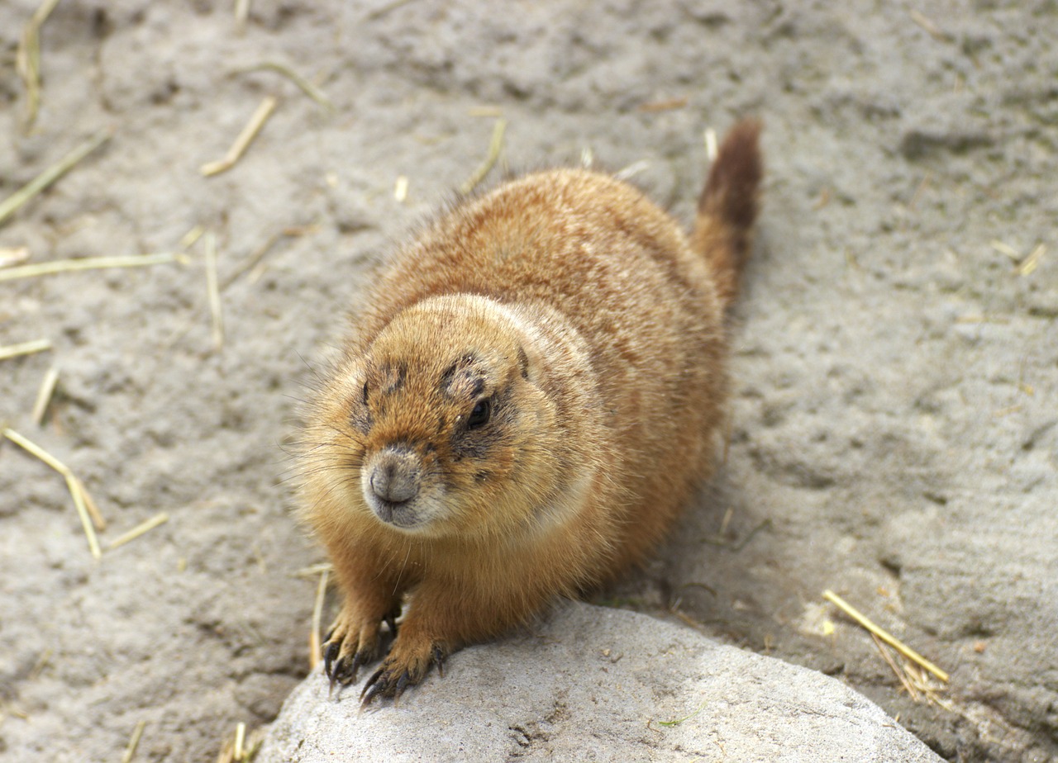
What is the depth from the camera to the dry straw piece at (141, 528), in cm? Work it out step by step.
Opposite edges: (105, 548), (168, 514)
Real size across the view ≈ 35.1 cm
Size in pixels = sqrt((168 - 105)^2 + (548 - 514)^2) = 72 px
Focal length ≈ 1010 px
Distance from the camera = focal length * real size / size in pixels = 1010 * 35.1 / 72 = 492.4 cm
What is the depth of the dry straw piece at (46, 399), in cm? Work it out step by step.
Opposite edges: (55, 366), (33, 425)
Real size across the view ≈ 33.5 cm
Size in pixels = sqrt((55 - 33)^2 + (425 - 366)^2) = 63 px
Distance from the camera = focal length * real size / size in pixels = 1010 * 33.5 / 63 = 537.1 cm
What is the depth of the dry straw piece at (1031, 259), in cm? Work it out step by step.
Opposite edges: (1018, 274), (1046, 247)
Real size across the view ≈ 20.9 cm
Size in pixels = sqrt((1046 - 1018)^2 + (274 - 247)^2) = 39 px
Distance from the camera = focal length * real size / size in pixels = 1010 * 20.9 / 39 = 541.3 cm
